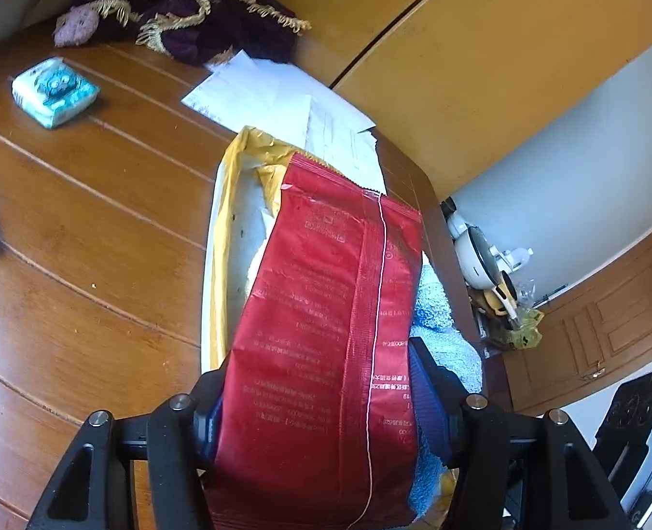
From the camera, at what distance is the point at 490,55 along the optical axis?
422 mm

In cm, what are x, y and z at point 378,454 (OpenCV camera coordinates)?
(1.8, 6.7, 8.8)

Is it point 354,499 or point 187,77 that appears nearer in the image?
point 354,499

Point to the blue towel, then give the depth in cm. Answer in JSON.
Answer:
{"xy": [446, 336], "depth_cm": 15.2}

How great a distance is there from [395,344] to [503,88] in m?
0.660

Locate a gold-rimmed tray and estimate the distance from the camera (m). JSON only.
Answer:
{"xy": [228, 201], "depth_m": 0.150}

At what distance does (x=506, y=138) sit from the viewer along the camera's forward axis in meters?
0.585

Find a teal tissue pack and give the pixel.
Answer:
(55, 90)

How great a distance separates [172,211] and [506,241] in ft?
6.268

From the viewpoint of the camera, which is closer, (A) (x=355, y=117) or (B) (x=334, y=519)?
(B) (x=334, y=519)

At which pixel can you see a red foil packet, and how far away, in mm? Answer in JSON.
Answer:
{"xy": [329, 336], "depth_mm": 108}

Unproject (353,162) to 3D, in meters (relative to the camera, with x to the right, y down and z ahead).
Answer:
(0.039, -0.145, 0.404)

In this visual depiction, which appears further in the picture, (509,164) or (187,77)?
(509,164)

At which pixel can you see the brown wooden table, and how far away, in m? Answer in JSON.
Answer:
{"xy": [78, 239], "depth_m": 0.126}

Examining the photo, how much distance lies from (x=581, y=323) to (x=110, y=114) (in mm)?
2975

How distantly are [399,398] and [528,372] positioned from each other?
110.70 inches

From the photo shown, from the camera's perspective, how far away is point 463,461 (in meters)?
0.062

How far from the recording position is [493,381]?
201.8 cm

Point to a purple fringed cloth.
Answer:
(184, 17)

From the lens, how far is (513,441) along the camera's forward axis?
0.200 ft

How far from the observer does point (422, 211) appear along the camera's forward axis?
1.615 feet

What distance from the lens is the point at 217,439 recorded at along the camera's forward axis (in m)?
0.071

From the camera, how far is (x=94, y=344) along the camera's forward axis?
0.111 metres
